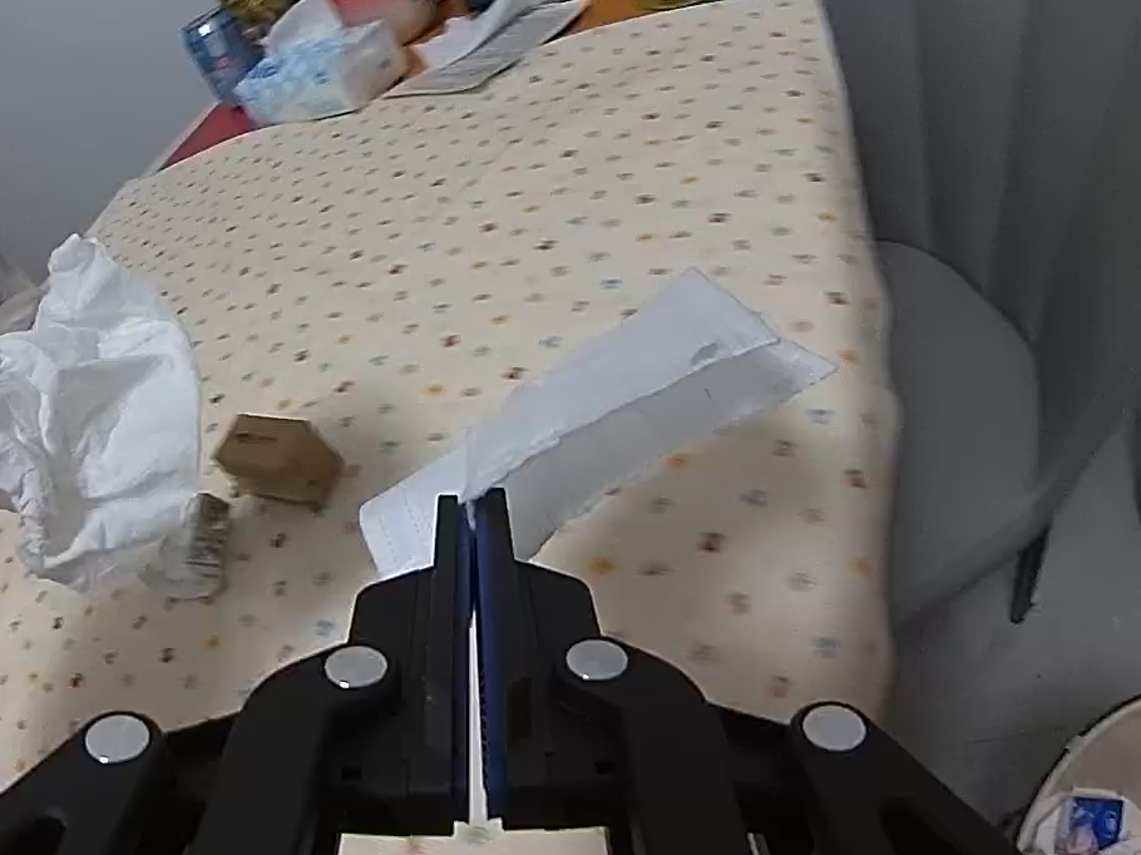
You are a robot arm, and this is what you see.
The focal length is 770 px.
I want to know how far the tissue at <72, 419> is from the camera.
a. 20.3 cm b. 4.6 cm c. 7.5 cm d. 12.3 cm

a

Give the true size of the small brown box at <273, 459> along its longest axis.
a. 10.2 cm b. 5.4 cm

b

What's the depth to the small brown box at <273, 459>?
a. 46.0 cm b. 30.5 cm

b

